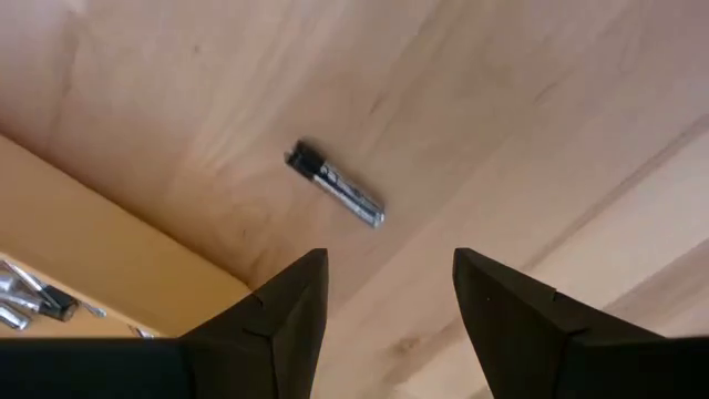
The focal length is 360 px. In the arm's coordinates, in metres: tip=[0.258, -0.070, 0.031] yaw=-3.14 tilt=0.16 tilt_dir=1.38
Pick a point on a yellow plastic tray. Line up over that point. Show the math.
Yellow plastic tray: at (122, 261)
Where the gripper would land: (385, 196)
Offset right in the image ≈ -0.100 m
Offset up in the image ≈ -0.014 m
Image right, in the arm's axes = (cos(yaw), sin(yaw)) = (cos(-3.14), sin(-3.14)) = (-1.000, -0.002)
Image up, in the arm's axes = (-sin(yaw), cos(yaw)) = (0.002, -1.000)
Move = offset right × image right + offset up × image up = -0.100 × (-1.000, -0.002) + (-0.014) × (0.002, -1.000) = (0.100, 0.014) m
Target = tip + move = (0.258, -0.070) + (0.100, 0.014) = (0.358, -0.056) m
Distance to move = √(0.100² + 0.014²) = 0.101 m
Lined up before moving (within 0.02 m)? 0.101 ≥ 0.02, so no
